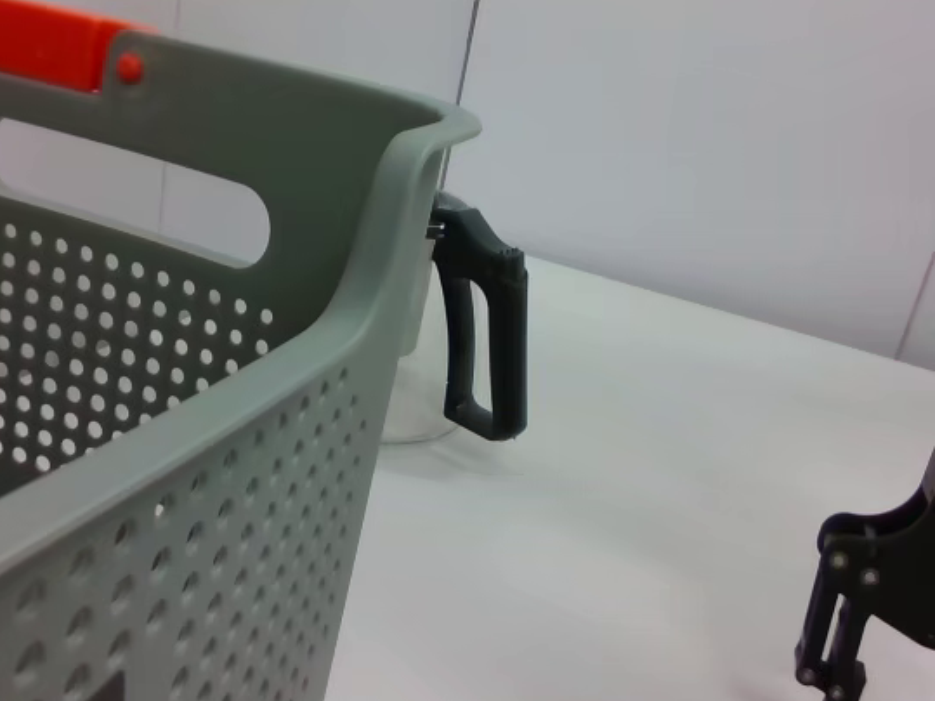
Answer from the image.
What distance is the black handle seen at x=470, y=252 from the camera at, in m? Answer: The camera is 0.474 m from the black handle seen at x=470, y=252.
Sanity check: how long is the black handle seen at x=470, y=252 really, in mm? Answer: That's around 107 mm.
